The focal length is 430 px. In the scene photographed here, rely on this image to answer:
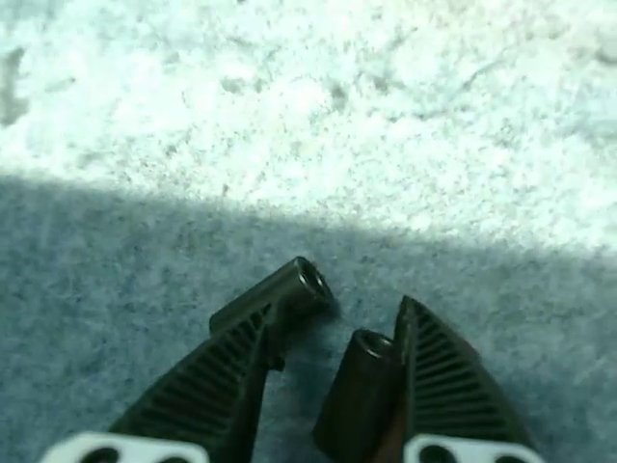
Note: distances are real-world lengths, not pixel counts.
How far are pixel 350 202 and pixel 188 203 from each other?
54 mm

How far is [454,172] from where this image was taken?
0.124 meters

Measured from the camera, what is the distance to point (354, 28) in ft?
0.418

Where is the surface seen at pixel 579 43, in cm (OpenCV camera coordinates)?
(6.8, -4.9, 11.4)

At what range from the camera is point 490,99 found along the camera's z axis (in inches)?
4.74

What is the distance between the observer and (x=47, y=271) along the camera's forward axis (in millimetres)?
160

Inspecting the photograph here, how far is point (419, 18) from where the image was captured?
0.403 feet

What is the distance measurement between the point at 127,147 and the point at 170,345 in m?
0.069

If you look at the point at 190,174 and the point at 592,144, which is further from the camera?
the point at 190,174

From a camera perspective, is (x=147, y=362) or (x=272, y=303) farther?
(x=147, y=362)

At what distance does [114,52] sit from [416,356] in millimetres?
135

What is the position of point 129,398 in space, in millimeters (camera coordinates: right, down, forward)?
(-68, 60, 156)

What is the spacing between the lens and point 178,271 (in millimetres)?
147

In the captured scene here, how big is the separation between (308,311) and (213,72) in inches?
3.17

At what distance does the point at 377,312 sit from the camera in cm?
13.3

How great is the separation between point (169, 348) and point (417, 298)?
8.6cm

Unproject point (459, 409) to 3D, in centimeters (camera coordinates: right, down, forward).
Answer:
(2.7, 3.5, 8.5)

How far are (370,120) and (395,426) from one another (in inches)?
3.37

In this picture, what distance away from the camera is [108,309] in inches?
6.10

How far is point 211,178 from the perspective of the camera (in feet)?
0.465
